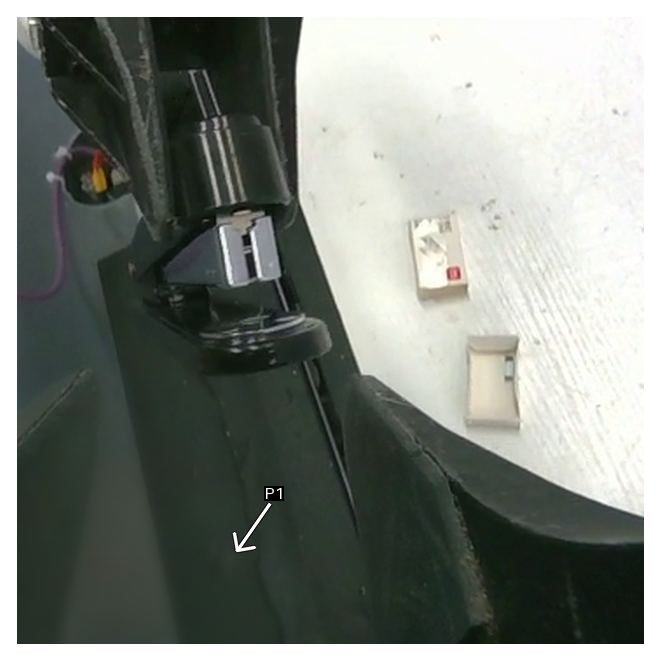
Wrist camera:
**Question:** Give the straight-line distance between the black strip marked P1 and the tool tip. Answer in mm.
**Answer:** About 323 mm.

